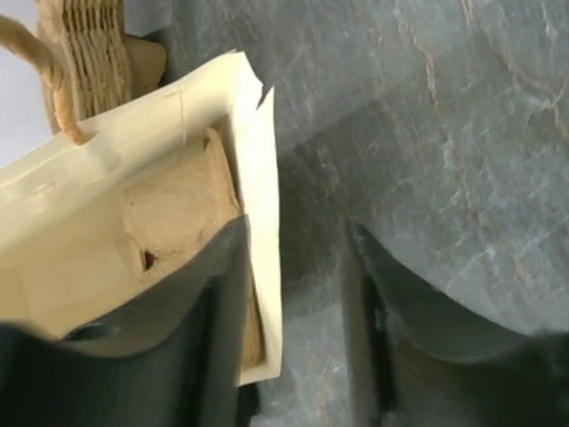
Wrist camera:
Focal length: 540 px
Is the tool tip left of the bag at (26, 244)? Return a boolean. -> false
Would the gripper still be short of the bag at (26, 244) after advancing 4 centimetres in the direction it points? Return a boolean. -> false
